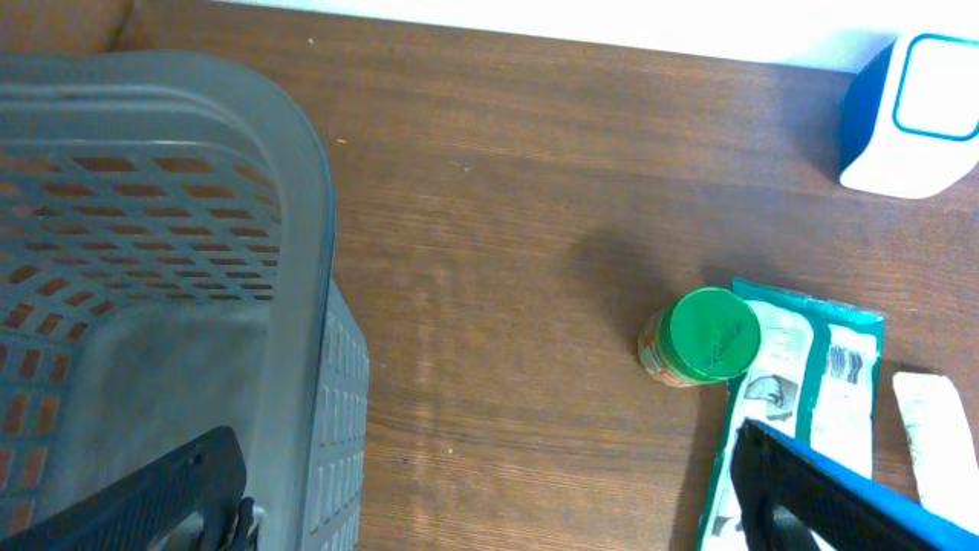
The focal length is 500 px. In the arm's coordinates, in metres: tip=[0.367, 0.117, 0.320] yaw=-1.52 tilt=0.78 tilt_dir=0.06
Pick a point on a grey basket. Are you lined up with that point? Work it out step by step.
Grey basket: pixel (181, 331)
Spot straight below the gripper: (490, 443)
Error right in the picture ~ -0.260 m
Error up in the picture ~ 0.085 m
Picture right, in the arm's axes = (cos(yaw), sin(yaw)) = (cos(-1.52), sin(-1.52)) = (0.051, -0.999)
Picture up, in the arm's axes = (-sin(yaw), cos(yaw)) = (0.999, 0.051)
Move = error right * picture right + error up * picture up = -0.260 * (0.051, -0.999) + 0.085 * (0.999, 0.051) = (0.072, 0.264) m
New position = tip + move = (0.367, 0.117) + (0.072, 0.264) = (0.439, 0.381) m
Length of the move = sqrt(0.072**2 + 0.264**2) = 0.274 m
Lined up (within 0.02 m)? 0.274 >= 0.02, so no
